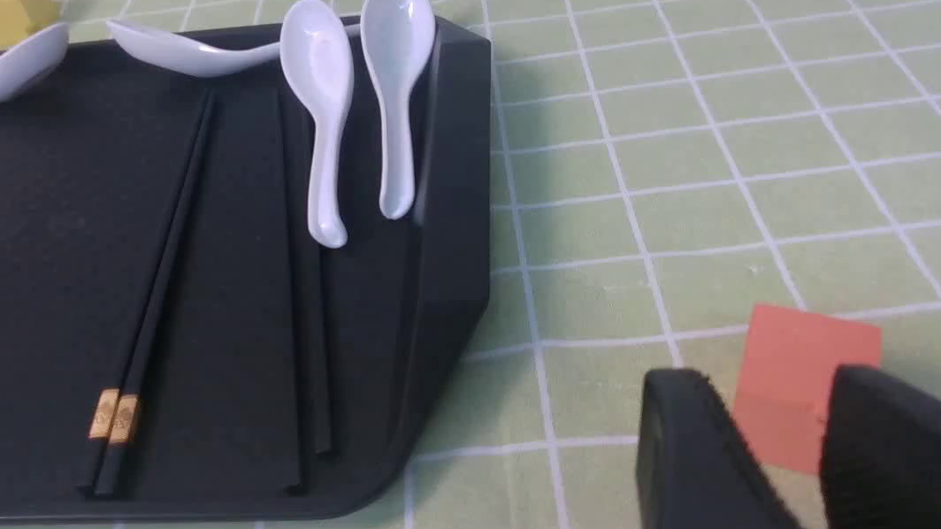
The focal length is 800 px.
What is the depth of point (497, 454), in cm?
26.5
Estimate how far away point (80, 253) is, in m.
0.363
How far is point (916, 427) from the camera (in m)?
0.093
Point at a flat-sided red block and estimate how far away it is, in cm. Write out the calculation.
Position in the image: (805, 372)
Endpoints: (789, 470), (819, 314)
Apparent span = sqrt((819 - 789)^2 + (470 - 314)^2) = 159 px
Real span: about 4.8 cm
Depth = focal length * real span / apparent span = 800 * 4.8 / 159 = 24.2 cm
